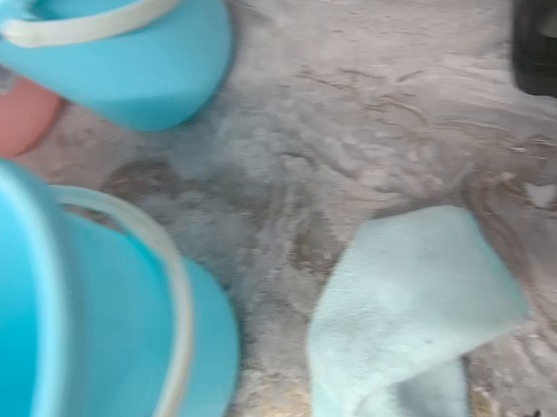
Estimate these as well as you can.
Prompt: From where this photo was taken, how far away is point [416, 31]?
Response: 32.7 cm

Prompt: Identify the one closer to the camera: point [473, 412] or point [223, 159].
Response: point [473, 412]

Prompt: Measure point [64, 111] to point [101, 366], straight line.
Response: 43.2 cm

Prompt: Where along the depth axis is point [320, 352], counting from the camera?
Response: 22.6 cm

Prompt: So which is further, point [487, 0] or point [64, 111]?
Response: point [64, 111]

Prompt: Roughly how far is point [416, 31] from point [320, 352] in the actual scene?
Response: 27.9 cm

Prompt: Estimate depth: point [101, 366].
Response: 16.8 cm

